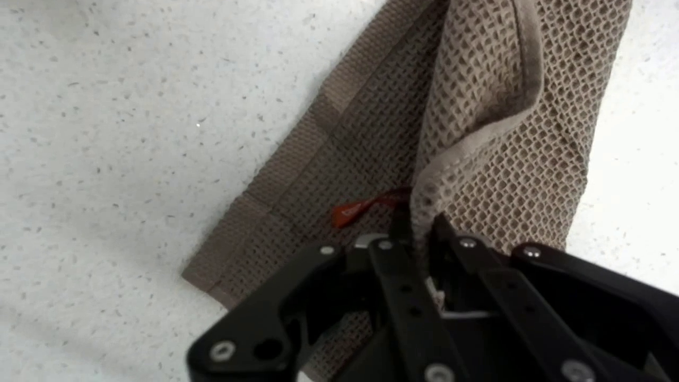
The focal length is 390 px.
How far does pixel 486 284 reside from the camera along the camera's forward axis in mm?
98

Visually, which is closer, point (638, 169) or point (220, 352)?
point (220, 352)

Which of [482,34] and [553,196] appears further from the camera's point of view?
[553,196]

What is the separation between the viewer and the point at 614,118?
21.8cm

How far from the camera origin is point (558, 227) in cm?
20.1

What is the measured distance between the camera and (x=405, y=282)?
10.0 cm

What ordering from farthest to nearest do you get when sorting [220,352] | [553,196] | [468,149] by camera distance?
[553,196] → [468,149] → [220,352]

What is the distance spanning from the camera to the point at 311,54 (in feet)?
0.665

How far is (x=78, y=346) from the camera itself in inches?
8.79

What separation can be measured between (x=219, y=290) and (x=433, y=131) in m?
0.146

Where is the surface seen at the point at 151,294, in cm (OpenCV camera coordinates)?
(-10.9, 6.1, 22.0)

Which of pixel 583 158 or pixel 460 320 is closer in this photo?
pixel 460 320

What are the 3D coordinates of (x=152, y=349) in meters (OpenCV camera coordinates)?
(-0.111, 0.095, 0.226)

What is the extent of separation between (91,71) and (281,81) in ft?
0.317

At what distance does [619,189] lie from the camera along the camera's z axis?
225mm

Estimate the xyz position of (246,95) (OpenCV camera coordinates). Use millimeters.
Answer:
(-51, -48, 205)

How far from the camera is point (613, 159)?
22.2 centimetres

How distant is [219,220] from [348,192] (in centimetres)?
7.4

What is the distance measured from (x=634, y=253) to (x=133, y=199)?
29.2cm

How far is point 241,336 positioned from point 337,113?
0.448ft

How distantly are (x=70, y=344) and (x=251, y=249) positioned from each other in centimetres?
12.1

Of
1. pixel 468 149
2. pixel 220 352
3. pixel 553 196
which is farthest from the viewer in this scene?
pixel 553 196

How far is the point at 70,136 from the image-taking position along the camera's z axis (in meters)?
0.203
